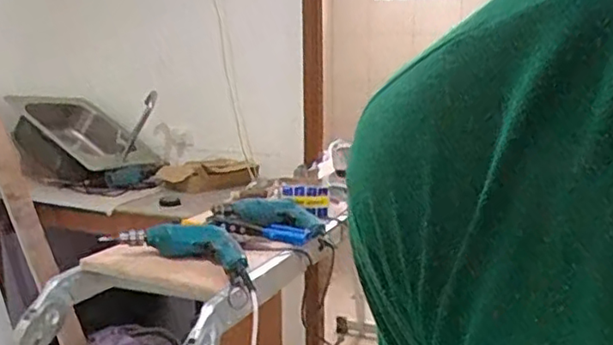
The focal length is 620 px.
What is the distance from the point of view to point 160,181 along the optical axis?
2.459 meters

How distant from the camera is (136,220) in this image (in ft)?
7.364

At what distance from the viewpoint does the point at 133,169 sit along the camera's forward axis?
255.3 centimetres

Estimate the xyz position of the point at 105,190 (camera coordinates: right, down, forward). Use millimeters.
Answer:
(-790, 69, 2427)

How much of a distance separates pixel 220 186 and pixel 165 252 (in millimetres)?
1087

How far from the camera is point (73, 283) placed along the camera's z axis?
115.0 cm

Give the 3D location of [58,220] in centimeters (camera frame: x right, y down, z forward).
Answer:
(-92.5, 18.1, 231.2)

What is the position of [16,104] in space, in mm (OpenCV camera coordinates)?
(-1180, -278, 2520)

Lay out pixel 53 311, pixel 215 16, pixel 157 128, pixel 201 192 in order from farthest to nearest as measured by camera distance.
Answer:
pixel 157 128
pixel 201 192
pixel 215 16
pixel 53 311

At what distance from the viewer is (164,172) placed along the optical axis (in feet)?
7.974

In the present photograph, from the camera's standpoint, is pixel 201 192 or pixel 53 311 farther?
pixel 201 192

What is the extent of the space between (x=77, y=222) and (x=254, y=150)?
0.714m

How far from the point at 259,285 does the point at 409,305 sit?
3.031 ft

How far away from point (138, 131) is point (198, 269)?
1347 millimetres

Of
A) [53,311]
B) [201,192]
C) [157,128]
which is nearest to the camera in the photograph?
[53,311]

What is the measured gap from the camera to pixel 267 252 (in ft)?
4.241

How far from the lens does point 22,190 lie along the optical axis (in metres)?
2.350

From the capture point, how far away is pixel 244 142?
7.806 feet

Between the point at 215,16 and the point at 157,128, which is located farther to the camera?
the point at 157,128

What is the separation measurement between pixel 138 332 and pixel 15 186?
0.714m

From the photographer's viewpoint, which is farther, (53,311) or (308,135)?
(308,135)

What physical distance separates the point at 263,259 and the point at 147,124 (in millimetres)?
1320

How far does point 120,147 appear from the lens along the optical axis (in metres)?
2.446
